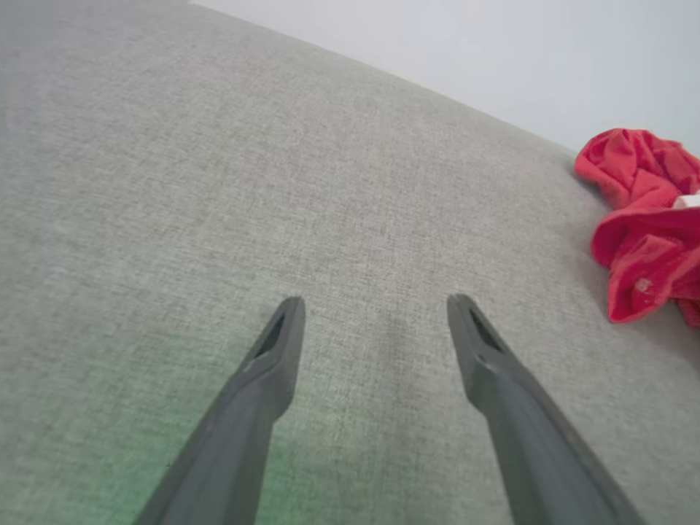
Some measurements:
- Measured from the camera, is point [39, 41] farther than point [379, 230]? Return a boolean.
- true
- Measured from the camera, is point [501, 205] farther than point [117, 254]? Return a boolean.
- true
- Measured from the camera, is point [637, 308] farther than point [321, 294]? Return a boolean.
- true
- How far does the camera sit from point [389, 184]?
- 19.5 cm
- How distant is point [39, 41] from point [321, 294]?
- 23.9 cm
- Between point [117, 254] and point [637, 308], how far is it?
- 22.6 cm
